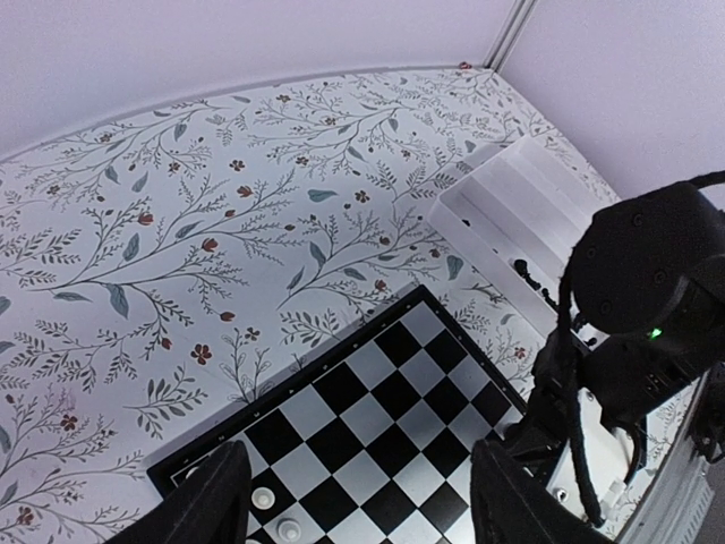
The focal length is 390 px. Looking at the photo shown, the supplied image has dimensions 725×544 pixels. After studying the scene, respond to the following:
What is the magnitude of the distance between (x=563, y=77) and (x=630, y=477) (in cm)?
75.4

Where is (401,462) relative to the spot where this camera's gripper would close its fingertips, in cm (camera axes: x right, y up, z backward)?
(3.2, -9.7, -17.2)

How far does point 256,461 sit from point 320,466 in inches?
1.79

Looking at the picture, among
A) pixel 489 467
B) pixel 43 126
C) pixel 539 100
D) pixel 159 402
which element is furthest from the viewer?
pixel 539 100

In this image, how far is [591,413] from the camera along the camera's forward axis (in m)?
0.179

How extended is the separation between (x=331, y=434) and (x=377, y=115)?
418mm

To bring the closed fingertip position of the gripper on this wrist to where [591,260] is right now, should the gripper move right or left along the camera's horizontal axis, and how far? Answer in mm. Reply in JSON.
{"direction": "right", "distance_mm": 99}

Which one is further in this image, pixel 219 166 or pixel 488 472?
pixel 219 166

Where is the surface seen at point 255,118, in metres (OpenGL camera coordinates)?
(-0.130, 0.185, -0.448)

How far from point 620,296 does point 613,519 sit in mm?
340

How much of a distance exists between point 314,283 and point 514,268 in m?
0.231

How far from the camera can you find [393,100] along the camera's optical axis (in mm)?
543

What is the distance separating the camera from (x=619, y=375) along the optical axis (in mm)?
180

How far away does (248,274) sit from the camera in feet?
1.100

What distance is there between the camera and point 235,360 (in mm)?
293

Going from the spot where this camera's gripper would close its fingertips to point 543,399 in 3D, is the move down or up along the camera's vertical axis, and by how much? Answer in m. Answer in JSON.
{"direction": "down", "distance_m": 0.026}

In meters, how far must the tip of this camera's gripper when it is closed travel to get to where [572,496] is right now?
0.131

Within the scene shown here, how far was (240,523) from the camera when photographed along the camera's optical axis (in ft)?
0.269

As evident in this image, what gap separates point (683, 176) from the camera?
0.515m

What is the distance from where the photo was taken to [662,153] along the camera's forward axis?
0.538 meters

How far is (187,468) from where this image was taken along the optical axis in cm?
22.5

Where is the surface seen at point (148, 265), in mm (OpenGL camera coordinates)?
(-189, 1, -313)

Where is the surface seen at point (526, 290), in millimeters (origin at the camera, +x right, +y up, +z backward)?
(171, -25, -371)

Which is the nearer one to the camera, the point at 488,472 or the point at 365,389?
the point at 488,472

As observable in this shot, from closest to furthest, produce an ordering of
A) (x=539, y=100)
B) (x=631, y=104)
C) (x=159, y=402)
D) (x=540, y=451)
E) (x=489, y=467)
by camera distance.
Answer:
(x=489, y=467) < (x=540, y=451) < (x=159, y=402) < (x=631, y=104) < (x=539, y=100)

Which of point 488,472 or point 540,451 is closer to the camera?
point 488,472

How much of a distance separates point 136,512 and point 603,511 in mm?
296
